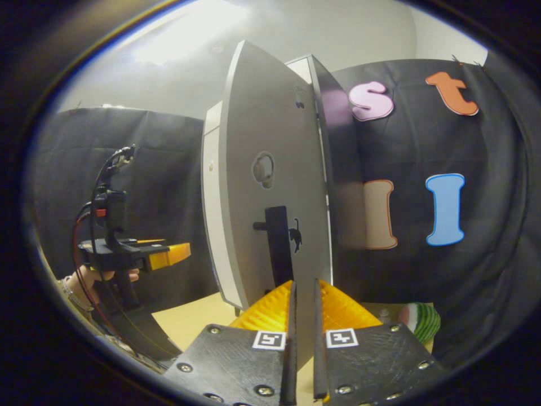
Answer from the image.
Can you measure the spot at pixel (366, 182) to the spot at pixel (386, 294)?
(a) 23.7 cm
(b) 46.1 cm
b
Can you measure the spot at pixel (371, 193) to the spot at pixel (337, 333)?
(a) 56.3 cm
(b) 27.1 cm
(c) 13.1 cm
a
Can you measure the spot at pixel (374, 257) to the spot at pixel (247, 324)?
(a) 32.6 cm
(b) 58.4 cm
b
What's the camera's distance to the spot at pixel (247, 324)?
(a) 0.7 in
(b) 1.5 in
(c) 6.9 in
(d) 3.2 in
d
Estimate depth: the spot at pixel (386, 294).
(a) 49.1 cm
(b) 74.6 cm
a
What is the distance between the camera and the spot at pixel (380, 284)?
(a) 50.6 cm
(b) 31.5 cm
a
